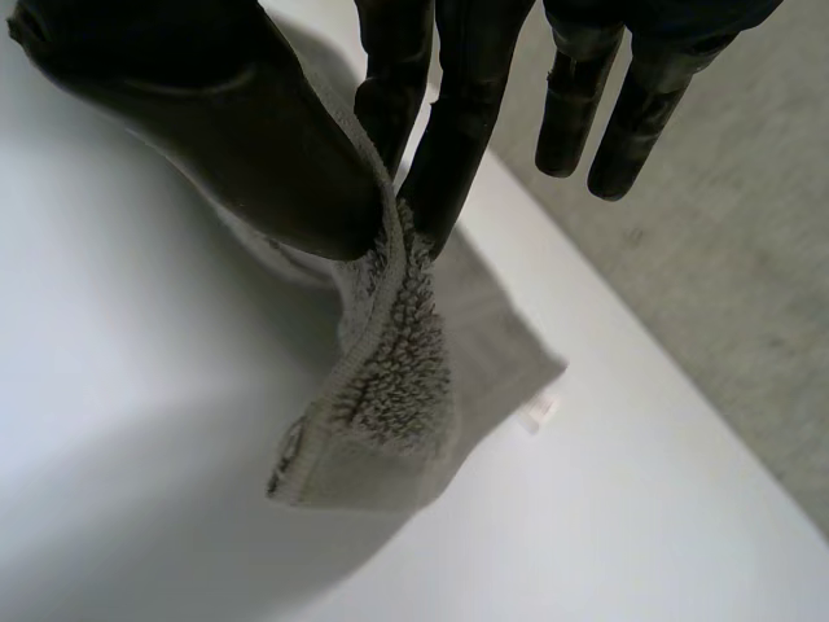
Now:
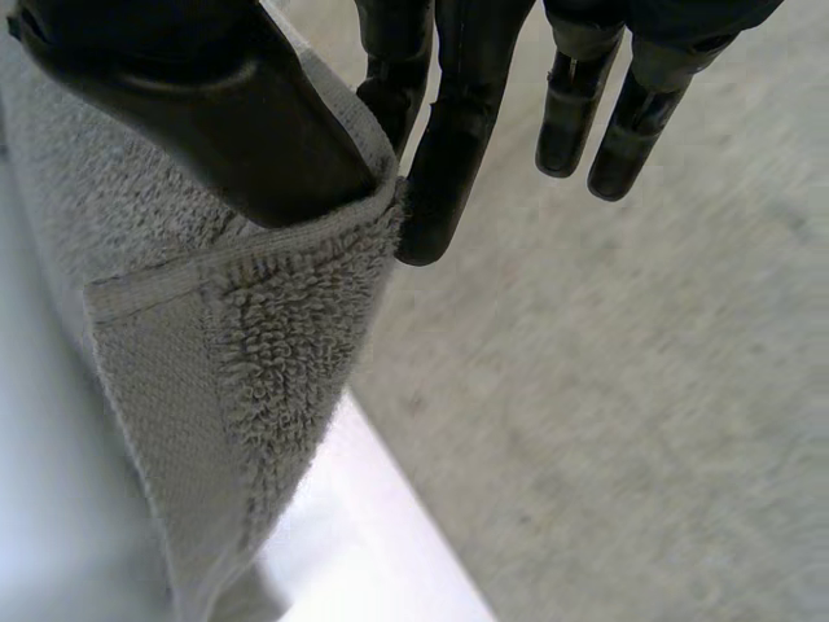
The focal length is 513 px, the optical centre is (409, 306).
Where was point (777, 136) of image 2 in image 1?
out of view
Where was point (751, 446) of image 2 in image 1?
out of view
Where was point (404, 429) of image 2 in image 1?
[626, 264]
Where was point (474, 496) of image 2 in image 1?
[712, 324]
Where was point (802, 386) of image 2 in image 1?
out of view
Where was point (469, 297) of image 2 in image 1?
[698, 108]
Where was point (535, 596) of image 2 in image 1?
[788, 418]
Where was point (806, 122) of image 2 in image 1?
out of view
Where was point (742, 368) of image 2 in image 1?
out of view
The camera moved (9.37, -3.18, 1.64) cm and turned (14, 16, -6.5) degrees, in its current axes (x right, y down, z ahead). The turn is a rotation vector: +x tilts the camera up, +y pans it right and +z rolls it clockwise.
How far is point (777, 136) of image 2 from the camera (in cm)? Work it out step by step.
Same point in image 1: out of view, so can't triangulate
Estimated depth: about 58.1 cm
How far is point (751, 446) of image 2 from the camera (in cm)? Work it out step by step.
Same point in image 1: out of view, so can't triangulate
Estimated depth: about 56.6 cm
